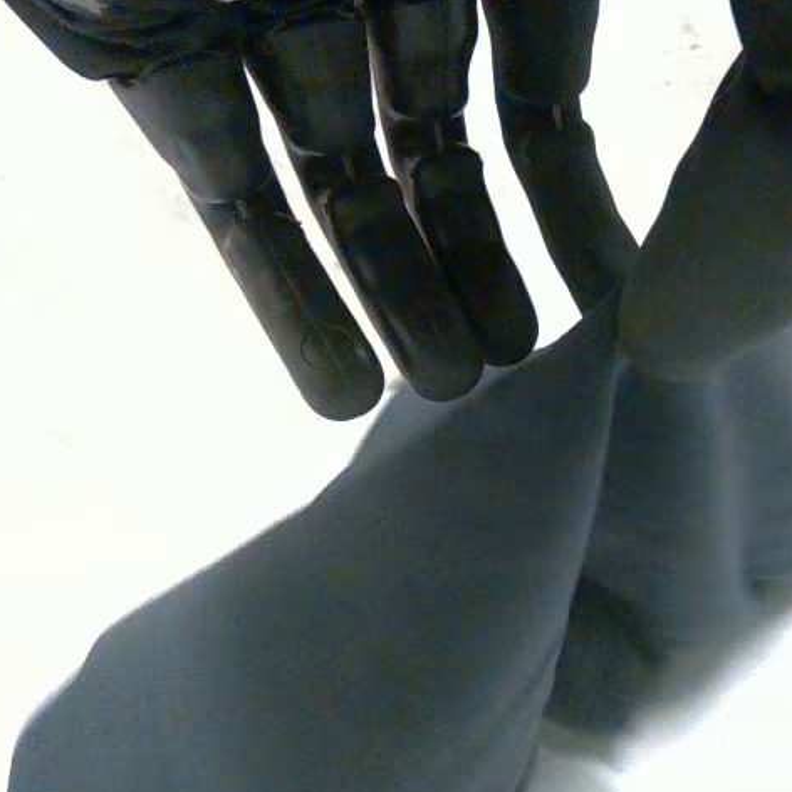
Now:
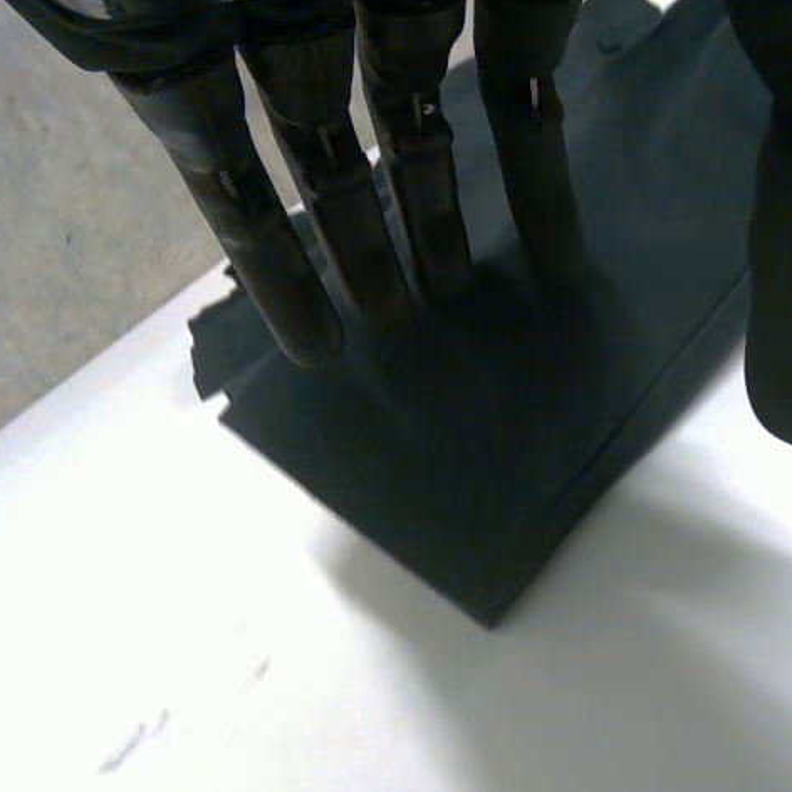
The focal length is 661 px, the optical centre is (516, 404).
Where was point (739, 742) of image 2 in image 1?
out of view
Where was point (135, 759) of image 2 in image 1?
out of view
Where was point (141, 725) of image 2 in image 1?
out of view
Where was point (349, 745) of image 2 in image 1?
out of view
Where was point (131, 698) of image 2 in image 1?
out of view
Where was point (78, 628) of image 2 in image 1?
out of view
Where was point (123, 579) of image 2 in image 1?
out of view
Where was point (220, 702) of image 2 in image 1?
out of view
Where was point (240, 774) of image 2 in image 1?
out of view
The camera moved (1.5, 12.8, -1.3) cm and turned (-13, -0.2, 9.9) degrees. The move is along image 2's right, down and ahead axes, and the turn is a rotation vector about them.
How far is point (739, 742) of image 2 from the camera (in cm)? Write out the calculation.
In image 1: out of view, so can't triangulate
Depth ≈ 13.9 cm
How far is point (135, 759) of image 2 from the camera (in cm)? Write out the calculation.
In image 1: out of view, so can't triangulate
Depth ≈ 20.2 cm
